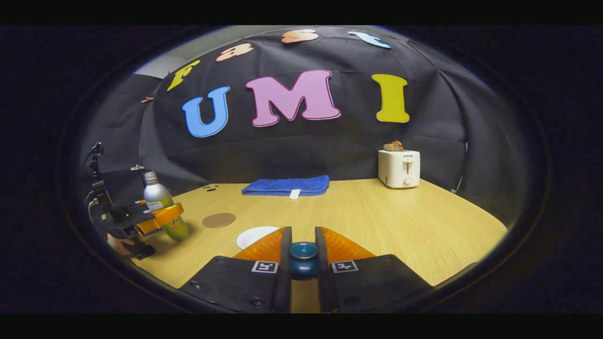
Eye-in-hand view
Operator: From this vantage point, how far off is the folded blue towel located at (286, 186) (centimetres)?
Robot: Along the camera's viewing axis, the folded blue towel located at (286, 186) is 62 cm out.
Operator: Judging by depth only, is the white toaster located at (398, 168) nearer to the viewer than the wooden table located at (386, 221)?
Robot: no
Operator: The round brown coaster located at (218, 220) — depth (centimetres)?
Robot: From the lens, the round brown coaster located at (218, 220) is about 36 cm away.
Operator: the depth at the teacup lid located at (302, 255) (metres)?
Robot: From the viewpoint of this photo, the teacup lid located at (302, 255) is 0.09 m away.
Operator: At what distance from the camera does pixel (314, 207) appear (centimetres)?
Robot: Pixel (314, 207) has a depth from the camera of 43 cm.
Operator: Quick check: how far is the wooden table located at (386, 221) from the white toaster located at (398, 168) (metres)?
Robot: Between the wooden table located at (386, 221) and the white toaster located at (398, 168), the distance is 0.25 m.
